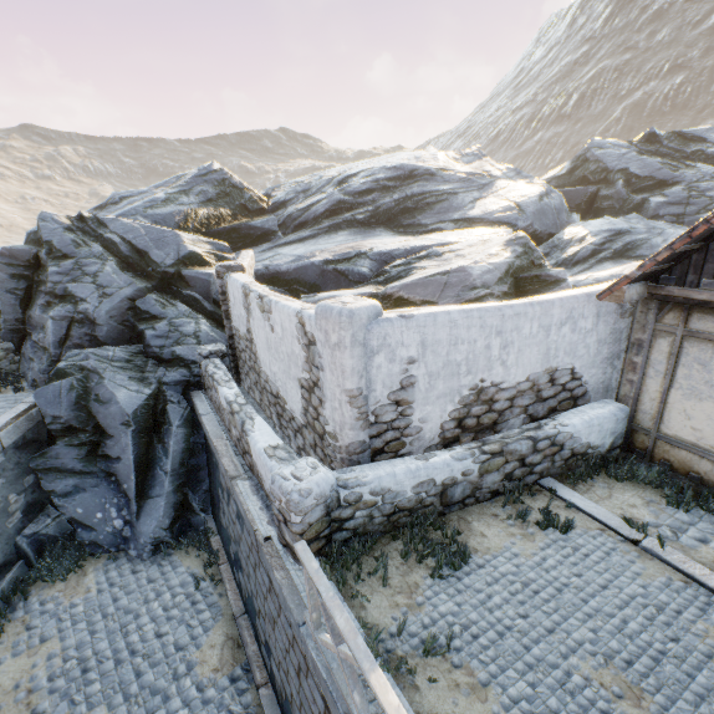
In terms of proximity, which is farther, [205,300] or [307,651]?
[205,300]

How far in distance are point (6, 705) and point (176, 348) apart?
7.56 m

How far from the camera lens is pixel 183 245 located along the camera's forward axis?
12.8m

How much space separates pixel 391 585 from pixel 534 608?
1.66m

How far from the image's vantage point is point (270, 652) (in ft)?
21.1

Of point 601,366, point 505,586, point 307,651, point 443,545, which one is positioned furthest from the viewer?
point 601,366

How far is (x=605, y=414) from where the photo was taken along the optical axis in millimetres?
6649

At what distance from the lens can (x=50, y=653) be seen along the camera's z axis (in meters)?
7.54

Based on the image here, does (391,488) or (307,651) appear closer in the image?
(307,651)

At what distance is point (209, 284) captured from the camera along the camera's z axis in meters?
12.1

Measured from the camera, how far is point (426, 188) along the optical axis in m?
18.9

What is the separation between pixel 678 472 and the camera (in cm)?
637

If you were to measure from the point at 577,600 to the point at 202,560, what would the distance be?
8.20 meters

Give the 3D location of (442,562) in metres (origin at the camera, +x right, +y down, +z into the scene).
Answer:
(1.09, 2.63, 5.04)

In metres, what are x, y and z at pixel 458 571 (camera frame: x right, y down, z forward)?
(1.30, 2.74, 5.05)

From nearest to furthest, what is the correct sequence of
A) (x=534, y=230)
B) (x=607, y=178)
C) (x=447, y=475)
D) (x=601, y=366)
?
(x=447, y=475), (x=601, y=366), (x=534, y=230), (x=607, y=178)

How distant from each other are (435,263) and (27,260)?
1224cm

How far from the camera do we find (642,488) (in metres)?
6.33

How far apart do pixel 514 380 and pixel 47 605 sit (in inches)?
422

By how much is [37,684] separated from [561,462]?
10.0 m

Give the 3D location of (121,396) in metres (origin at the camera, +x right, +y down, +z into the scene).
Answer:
(-5.88, 0.97, 9.89)

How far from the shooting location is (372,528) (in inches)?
219

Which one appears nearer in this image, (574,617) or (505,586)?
(574,617)
